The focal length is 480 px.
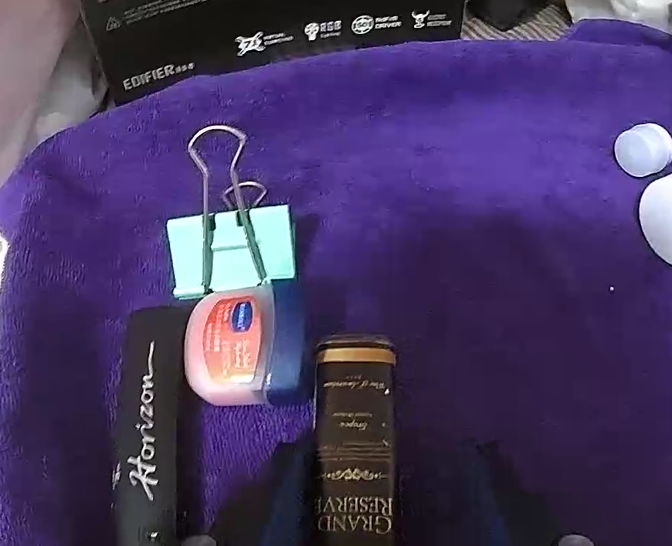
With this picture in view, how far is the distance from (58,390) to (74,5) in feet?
0.642

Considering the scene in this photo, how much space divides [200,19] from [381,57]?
102 millimetres

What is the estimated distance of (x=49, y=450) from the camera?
0.352 ft

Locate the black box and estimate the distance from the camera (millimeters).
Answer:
(356, 465), 111 millimeters

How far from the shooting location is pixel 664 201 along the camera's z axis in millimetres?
145

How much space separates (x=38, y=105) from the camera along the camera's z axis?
197 mm

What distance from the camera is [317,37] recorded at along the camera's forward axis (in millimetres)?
243

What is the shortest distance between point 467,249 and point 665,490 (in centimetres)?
10.5

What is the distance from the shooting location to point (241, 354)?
0.122 m

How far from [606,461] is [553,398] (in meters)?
0.026

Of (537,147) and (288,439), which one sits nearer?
(288,439)

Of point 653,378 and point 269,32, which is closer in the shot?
point 653,378

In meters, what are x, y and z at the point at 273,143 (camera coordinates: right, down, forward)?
(-0.026, -0.054, 0.190)

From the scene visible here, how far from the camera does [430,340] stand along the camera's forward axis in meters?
0.141

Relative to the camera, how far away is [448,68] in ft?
0.628

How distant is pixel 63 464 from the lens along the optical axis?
108mm

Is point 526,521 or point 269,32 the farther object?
point 269,32

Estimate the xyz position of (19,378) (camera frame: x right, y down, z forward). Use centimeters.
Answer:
(-9.3, 2.6, 11.3)
